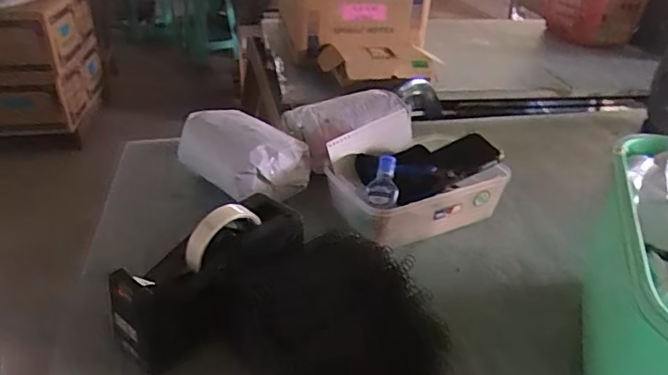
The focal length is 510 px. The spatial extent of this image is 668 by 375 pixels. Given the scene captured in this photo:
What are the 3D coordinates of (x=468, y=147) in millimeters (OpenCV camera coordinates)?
(206, -61, 778)

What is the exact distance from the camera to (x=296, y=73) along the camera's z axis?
5.188 ft

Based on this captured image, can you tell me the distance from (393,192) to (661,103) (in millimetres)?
689

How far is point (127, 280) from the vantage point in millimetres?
479

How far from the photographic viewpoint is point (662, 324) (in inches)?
13.00

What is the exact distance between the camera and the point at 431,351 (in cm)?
48.3

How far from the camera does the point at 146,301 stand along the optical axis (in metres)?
0.482

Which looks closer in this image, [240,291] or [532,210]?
[240,291]

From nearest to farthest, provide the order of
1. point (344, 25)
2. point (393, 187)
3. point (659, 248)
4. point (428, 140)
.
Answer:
1. point (659, 248)
2. point (393, 187)
3. point (428, 140)
4. point (344, 25)

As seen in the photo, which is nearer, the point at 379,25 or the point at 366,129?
the point at 366,129

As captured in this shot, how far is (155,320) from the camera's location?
48.4 cm

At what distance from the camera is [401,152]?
0.785 m

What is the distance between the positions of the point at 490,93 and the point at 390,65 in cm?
38.7

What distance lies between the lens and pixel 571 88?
1705mm

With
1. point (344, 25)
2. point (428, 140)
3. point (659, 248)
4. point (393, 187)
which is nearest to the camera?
point (659, 248)

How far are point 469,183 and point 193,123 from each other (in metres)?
0.453

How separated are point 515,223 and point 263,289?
0.434 metres

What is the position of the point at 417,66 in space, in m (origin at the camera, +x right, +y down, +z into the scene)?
(0.251, -0.364, 1.530)

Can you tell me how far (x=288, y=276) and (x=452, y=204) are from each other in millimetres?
267

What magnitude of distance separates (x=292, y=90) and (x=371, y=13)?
0.506 metres

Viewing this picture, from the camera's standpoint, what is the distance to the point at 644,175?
0.510 m

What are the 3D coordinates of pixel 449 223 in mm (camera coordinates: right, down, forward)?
(156, 49, 691)

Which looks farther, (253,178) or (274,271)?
(253,178)
